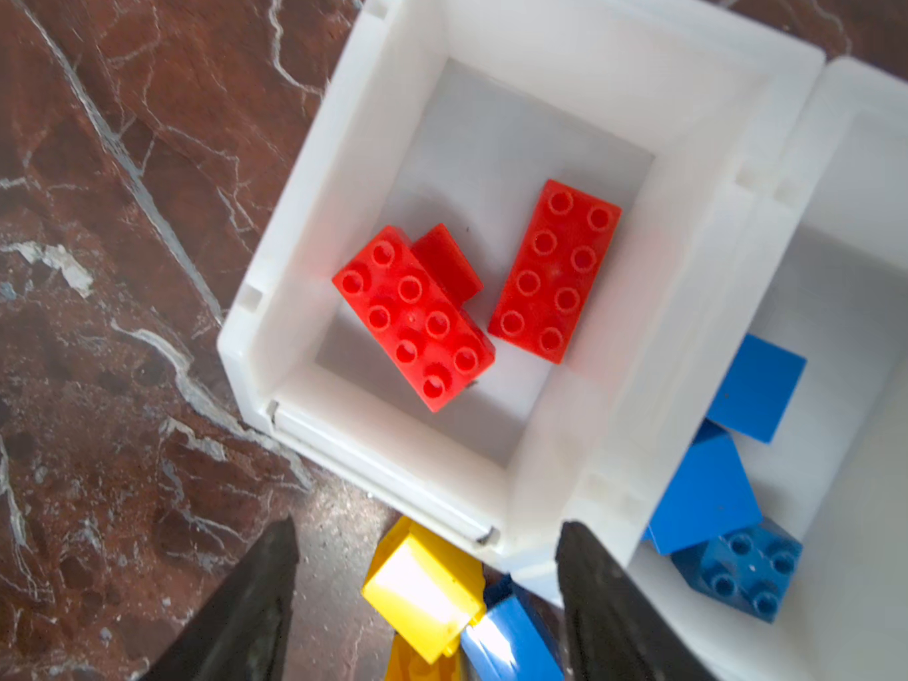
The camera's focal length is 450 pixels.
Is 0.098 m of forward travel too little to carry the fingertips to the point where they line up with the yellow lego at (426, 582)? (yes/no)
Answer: No
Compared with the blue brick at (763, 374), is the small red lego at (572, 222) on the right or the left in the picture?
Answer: Left
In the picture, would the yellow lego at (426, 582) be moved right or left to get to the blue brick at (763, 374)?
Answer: Right
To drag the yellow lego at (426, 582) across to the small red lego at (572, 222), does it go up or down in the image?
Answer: Up
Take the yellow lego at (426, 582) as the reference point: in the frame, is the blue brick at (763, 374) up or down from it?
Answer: Up
